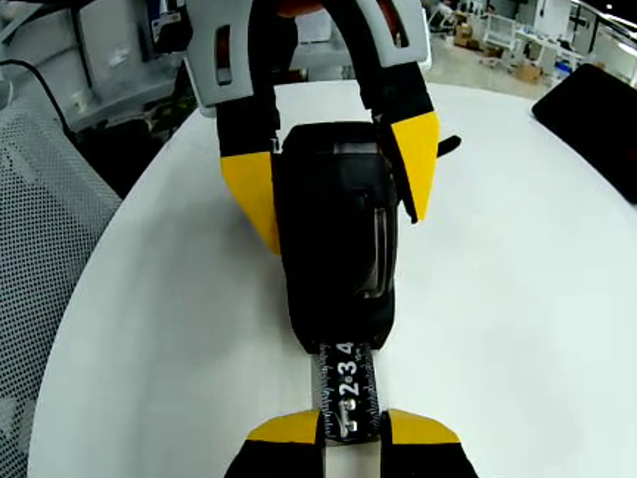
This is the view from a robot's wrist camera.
[INFO] the tape measure located at <338, 238> or the spot at <569, 196> in front: The tape measure located at <338, 238>
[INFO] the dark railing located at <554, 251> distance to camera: Not in view
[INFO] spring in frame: False
[INFO] camera range to the spot at <507, 90>: 92.8 inches
